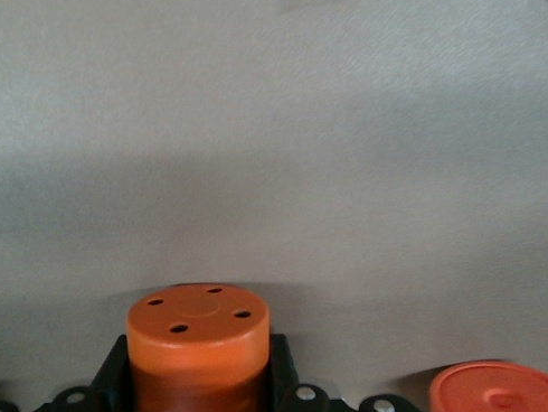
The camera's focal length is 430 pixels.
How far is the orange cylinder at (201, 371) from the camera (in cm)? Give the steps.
True span ~ 4.1 cm
Edges: (132, 371), (265, 371)
Span in pixels = 265 - 132 = 133 px
Distance from the camera = focal length * true span / span in pixels = 430 * 4.1 / 133 = 13.3 cm
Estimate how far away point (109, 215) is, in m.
0.16
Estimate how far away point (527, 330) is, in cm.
16.3
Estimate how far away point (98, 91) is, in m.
0.15
